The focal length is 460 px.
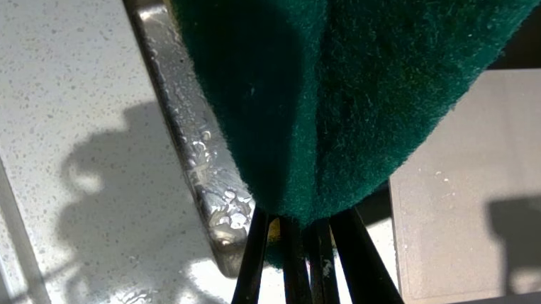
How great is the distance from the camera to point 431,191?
0.42m

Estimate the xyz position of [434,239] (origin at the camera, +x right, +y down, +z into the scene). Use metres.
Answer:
(0.150, 0.080, 0.418)

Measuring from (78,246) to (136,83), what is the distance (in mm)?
161

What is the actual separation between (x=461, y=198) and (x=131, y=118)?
317mm

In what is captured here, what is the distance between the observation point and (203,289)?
0.44 metres

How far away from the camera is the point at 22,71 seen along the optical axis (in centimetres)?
42.6

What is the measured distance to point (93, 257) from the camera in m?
0.42

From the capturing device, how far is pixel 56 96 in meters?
0.43

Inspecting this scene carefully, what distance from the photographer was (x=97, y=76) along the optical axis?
1.432ft

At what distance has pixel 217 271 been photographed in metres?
0.44

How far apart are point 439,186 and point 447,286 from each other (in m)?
0.09

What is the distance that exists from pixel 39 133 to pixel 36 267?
12.2 centimetres

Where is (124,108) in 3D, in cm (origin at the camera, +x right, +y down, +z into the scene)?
(-13.7, -4.0, 43.9)

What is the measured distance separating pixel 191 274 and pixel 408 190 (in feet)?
0.71

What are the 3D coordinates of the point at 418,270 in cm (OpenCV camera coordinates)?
(13.5, 10.8, 41.6)

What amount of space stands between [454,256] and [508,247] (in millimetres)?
55

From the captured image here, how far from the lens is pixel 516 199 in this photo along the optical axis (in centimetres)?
44.0

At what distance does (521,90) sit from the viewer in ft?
1.52
